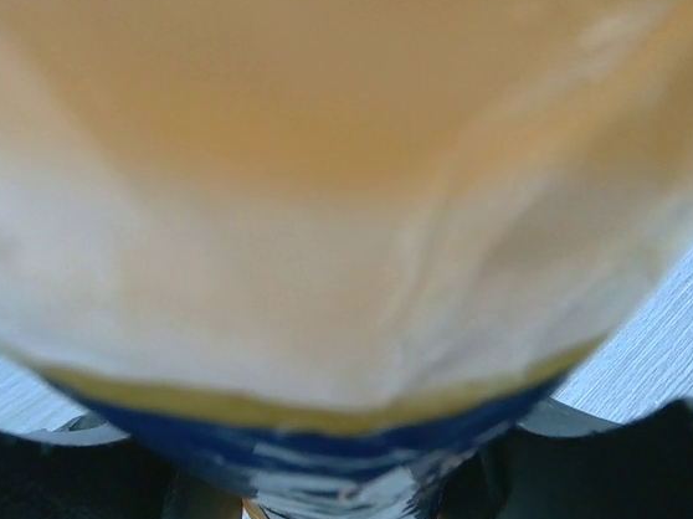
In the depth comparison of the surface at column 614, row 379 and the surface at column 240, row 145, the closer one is the surface at column 240, row 145.
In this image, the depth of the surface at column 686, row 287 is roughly 20.1 inches.
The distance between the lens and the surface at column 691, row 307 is 19.4 inches.
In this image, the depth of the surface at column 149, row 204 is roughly 2.1 inches.
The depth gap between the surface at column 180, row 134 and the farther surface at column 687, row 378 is 15.3 inches.
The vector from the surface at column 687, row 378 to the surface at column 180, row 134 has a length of 20.9 inches.
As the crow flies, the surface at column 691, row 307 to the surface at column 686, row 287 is 1.0 inches.
